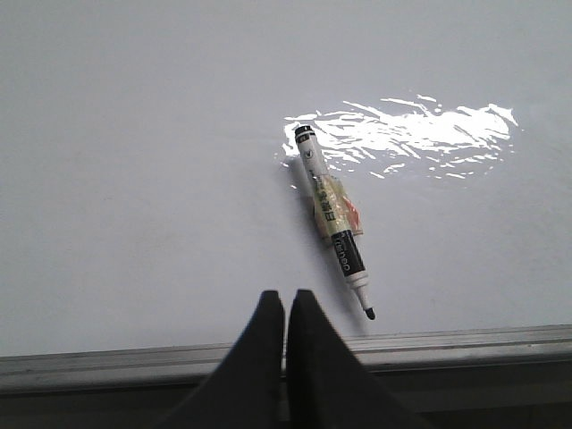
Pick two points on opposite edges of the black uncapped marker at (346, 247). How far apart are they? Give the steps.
True size: about 13.6 cm
Edge pixels: (297, 127), (375, 317)
Size in the image = sqrt((375 - 297)^2 + (317 - 127)^2) = 205 px
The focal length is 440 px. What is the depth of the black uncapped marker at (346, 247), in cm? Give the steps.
Distance = focal length * true size / size in the image = 440 * 13.6 / 205 = 29.2 cm
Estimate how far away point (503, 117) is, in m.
0.352
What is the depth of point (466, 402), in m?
0.309
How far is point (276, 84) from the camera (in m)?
0.354
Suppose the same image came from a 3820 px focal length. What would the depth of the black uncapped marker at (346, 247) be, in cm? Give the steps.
Distance = focal length * true size / size in the image = 3820 * 13.6 / 205 = 253.4 cm
